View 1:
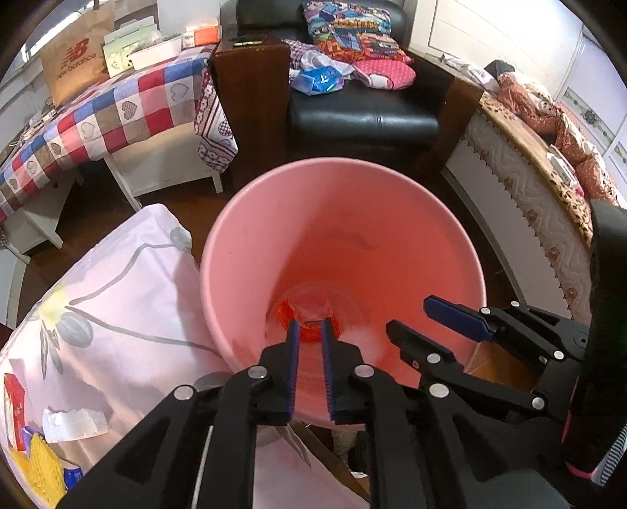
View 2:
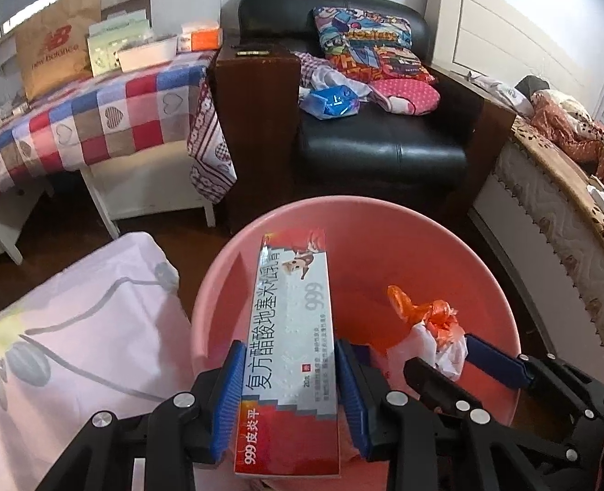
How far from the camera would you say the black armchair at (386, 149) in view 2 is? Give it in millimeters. 703 mm
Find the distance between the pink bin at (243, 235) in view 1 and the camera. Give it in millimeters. 202 mm
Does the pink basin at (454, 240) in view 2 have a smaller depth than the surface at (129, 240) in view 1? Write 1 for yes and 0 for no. 0
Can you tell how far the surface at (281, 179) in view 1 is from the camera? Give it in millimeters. 207 mm
